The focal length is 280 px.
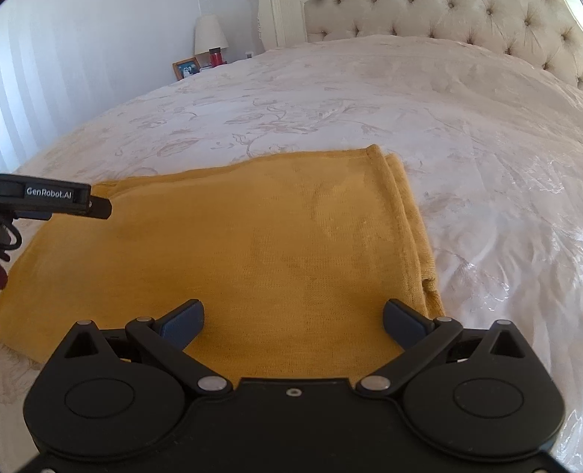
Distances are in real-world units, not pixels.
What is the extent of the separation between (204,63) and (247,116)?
3.969 ft

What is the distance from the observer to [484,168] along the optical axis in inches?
8.92

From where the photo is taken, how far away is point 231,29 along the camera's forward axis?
118.7 centimetres

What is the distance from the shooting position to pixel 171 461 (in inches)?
1.26

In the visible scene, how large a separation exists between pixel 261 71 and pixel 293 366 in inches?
31.91

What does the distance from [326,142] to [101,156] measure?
369 mm

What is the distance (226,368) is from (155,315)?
2.20 inches

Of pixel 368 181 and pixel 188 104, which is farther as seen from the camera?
pixel 188 104

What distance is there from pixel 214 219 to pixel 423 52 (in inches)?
28.83

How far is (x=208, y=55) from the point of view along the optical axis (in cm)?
118.7

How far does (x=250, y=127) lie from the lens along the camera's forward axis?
34.6 cm

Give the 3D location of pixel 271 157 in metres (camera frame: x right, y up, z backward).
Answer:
(-0.019, 0.075, -0.255)

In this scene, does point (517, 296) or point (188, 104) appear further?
point (188, 104)

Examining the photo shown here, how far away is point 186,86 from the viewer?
0.671m

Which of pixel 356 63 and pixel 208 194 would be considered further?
pixel 356 63

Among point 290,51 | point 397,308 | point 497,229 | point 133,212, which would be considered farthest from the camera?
point 290,51

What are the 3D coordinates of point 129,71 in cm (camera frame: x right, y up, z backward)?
(-83.4, 85.3, -105.2)

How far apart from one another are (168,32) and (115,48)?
331mm

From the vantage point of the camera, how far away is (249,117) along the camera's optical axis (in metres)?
0.383

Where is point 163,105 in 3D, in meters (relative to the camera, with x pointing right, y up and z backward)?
(-0.310, 0.319, -0.562)

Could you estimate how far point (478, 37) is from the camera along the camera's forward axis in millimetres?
582

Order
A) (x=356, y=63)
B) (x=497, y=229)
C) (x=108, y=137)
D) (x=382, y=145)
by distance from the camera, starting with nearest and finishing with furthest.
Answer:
(x=497, y=229) < (x=382, y=145) < (x=108, y=137) < (x=356, y=63)

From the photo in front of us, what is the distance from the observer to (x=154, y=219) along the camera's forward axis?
20.9 cm
